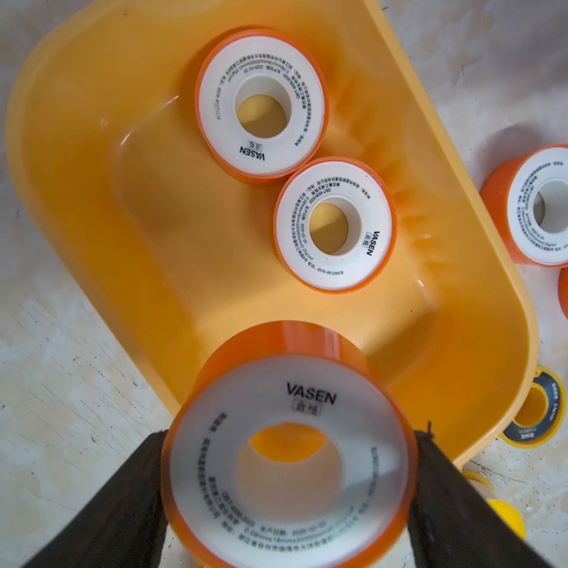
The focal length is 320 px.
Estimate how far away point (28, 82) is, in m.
0.117
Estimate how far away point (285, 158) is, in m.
0.168
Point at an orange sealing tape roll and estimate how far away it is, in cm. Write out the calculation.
Pixel: (255, 64)
Opposite edges: (202, 135), (321, 73)
Apparent size = √((321 − 202)² + (135 − 73)²) = 134 px
True size ≈ 6.9 cm
Depth = focal length × true size ÷ apparent size = 320 × 6.9 ÷ 134 = 16.5 cm
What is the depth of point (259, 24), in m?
0.165
